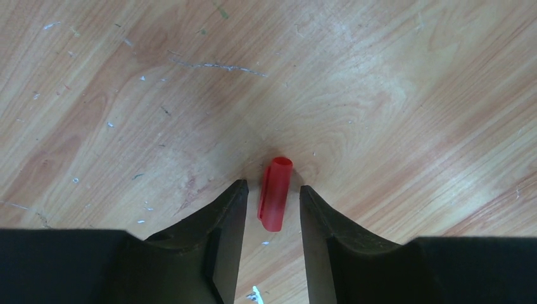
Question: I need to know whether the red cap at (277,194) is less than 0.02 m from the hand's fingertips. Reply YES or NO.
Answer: YES

